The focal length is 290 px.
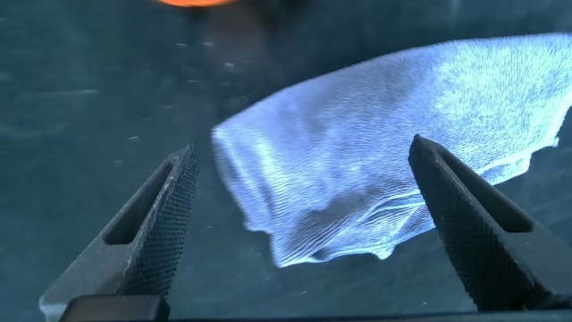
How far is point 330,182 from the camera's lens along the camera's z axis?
14.3 cm

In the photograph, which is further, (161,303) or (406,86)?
(406,86)

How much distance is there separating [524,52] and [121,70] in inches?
7.81

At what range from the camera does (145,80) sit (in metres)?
0.135

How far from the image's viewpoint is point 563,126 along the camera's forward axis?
19.2 cm

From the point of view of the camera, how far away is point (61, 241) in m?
0.159

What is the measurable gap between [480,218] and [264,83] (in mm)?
108

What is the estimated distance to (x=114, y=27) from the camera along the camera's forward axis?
12.7 cm

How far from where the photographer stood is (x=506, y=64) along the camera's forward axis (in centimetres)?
14.7

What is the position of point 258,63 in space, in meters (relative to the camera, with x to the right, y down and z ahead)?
(-0.011, -0.047, 0.141)

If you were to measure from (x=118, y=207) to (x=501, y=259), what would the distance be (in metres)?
0.167

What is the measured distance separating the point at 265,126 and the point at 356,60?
61mm

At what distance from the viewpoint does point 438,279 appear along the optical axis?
0.762ft

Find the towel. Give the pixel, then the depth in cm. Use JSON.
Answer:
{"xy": [384, 153], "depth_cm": 15.1}

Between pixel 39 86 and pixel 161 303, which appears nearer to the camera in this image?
pixel 161 303

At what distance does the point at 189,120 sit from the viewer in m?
0.147

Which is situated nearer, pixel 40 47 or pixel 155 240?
pixel 155 240

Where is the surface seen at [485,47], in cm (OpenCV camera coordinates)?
(10.3, -5.6, 14.3)
